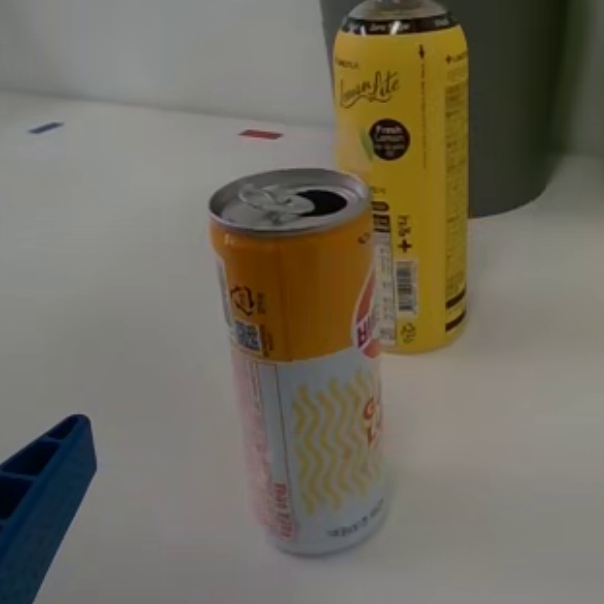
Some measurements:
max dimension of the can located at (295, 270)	136 mm
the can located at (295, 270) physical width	48 mm
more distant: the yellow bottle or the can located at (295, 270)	the yellow bottle
